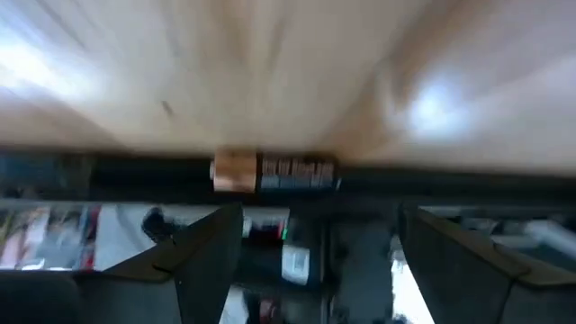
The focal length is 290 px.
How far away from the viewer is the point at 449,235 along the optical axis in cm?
7.5

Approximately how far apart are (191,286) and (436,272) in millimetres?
62

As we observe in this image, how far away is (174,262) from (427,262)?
66 millimetres

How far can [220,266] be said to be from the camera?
3.20 inches

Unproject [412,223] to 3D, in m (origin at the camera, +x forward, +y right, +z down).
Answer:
(0.089, 0.037, 0.018)

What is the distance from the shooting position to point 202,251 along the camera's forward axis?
0.068m

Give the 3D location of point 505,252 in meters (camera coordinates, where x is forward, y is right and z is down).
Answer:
(0.067, 0.050, 0.020)

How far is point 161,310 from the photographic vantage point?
0.169 feet

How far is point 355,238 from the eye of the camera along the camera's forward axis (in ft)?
0.437

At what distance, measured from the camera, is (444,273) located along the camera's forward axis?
7.4cm

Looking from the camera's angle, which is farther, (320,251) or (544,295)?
(320,251)

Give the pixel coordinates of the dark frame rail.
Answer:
(468, 174)

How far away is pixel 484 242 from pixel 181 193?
12.3 cm

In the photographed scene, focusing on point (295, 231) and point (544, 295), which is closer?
point (544, 295)

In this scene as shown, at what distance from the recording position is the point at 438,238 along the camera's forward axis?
0.076 meters

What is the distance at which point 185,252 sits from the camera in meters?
0.066

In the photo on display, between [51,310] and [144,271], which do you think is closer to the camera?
[51,310]
